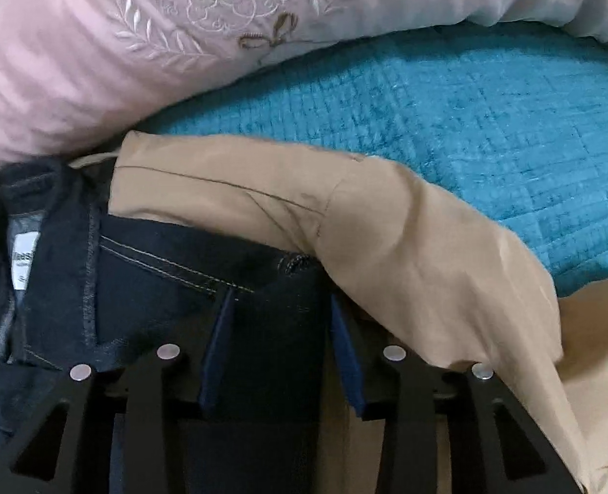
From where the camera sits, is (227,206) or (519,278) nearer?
(519,278)

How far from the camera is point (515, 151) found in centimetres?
13.1

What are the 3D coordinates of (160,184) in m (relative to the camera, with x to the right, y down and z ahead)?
(-0.078, -0.033, 0.146)

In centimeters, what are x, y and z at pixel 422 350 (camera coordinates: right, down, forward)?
(3.7, 3.3, 8.4)

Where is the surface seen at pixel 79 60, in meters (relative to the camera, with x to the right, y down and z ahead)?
(-0.130, -0.107, 0.112)

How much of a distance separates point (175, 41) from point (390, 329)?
165 millimetres

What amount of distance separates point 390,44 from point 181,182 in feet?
0.55

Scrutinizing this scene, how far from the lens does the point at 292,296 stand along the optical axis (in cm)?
11.7

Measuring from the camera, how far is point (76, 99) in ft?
0.43

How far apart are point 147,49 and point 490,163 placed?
0.638 feet

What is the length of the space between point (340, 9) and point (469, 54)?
10.5 centimetres

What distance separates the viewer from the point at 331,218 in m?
0.11

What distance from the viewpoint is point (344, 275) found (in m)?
0.10

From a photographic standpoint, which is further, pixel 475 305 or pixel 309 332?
pixel 309 332

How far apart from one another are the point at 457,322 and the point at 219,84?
0.18 metres

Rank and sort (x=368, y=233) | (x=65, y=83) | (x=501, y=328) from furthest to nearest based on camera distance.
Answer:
(x=65, y=83) > (x=368, y=233) > (x=501, y=328)

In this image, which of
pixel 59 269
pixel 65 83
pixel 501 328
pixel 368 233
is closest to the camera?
pixel 501 328

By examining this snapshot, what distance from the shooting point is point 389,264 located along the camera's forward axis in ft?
0.30

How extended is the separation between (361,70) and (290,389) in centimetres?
18.2

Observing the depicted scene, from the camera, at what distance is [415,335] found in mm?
86

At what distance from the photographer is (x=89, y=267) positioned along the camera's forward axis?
161mm

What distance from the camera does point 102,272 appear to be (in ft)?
0.52

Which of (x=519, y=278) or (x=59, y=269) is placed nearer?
(x=519, y=278)
